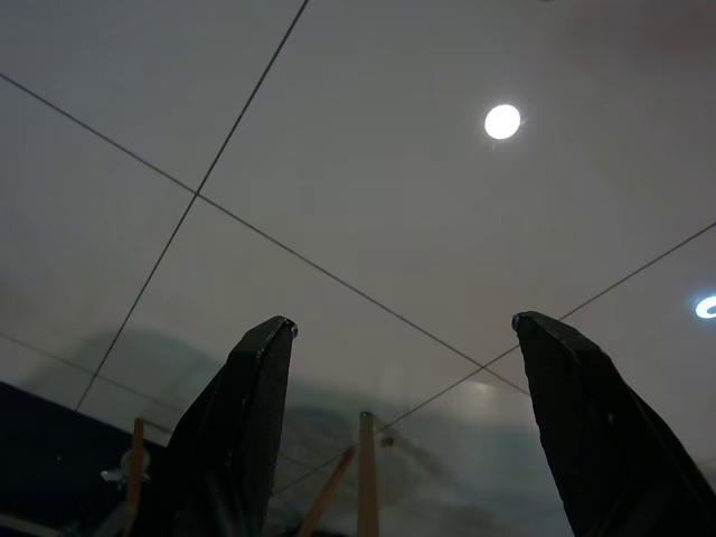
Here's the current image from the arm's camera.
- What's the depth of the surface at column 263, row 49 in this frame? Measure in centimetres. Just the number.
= 54.9
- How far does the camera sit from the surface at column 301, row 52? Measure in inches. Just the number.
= 21.5
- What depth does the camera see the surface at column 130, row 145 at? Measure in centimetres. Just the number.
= 66.1
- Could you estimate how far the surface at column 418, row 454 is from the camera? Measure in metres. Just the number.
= 1.100
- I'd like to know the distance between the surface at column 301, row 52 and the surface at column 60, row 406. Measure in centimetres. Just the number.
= 103.1
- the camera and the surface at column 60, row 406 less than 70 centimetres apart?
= no
